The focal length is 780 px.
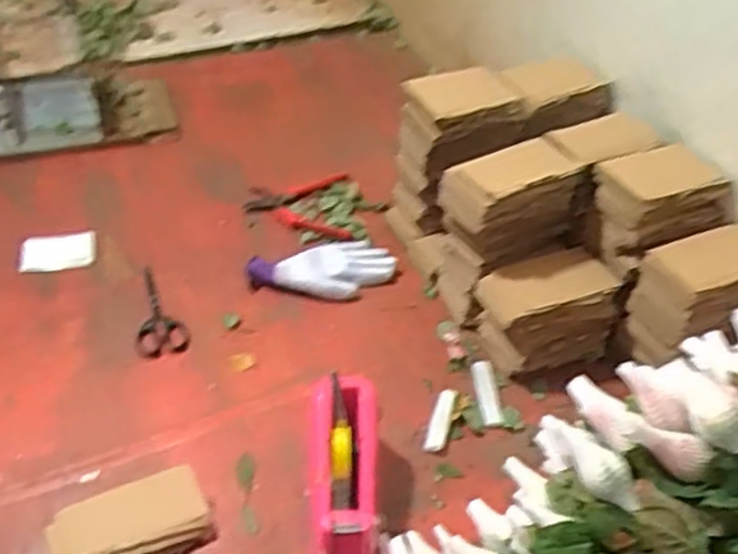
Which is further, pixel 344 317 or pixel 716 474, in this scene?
pixel 344 317

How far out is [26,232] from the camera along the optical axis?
1.120 meters

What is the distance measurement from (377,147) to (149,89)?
0.409 meters

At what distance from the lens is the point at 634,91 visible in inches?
43.71

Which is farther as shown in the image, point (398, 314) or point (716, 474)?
point (398, 314)

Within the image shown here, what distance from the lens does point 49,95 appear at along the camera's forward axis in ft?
4.357

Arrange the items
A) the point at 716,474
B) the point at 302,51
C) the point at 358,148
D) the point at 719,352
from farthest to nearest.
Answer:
the point at 302,51 → the point at 358,148 → the point at 719,352 → the point at 716,474

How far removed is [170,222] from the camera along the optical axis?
1.150 metres

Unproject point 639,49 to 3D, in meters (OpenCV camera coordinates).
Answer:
(0.378, -0.318, 1.095)

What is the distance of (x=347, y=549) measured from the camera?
30.43 inches

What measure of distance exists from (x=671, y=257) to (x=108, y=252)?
740mm

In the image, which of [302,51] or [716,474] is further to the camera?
[302,51]

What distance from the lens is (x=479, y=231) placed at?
0.927 metres

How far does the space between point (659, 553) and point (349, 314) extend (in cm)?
57.4

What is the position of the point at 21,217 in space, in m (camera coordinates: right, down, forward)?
(-0.513, -0.087, 1.144)

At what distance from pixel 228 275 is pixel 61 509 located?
387 millimetres

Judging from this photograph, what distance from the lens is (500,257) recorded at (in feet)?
3.273

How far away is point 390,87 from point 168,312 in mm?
670

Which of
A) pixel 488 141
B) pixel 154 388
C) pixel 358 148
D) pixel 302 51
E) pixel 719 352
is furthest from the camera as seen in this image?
pixel 302 51

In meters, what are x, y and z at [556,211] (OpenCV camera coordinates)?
(0.237, -0.083, 0.990)

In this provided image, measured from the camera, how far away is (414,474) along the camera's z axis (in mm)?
889

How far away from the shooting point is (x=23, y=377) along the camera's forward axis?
94.3 cm

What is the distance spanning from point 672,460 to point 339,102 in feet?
3.315
